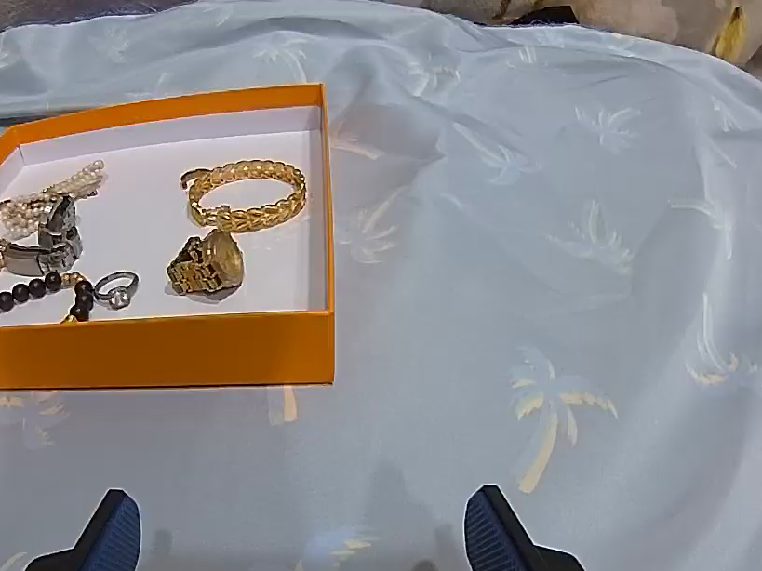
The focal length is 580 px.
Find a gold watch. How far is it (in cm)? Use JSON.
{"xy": [206, 269], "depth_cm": 21.9}
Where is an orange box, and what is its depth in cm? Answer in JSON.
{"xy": [103, 362], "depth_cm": 18.6}
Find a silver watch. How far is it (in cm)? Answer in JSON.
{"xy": [46, 245], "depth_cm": 25.5}
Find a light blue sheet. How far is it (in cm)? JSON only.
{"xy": [671, 336], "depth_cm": 19.2}
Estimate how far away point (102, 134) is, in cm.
33.2
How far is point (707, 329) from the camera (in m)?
0.193
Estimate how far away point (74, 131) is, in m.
0.331
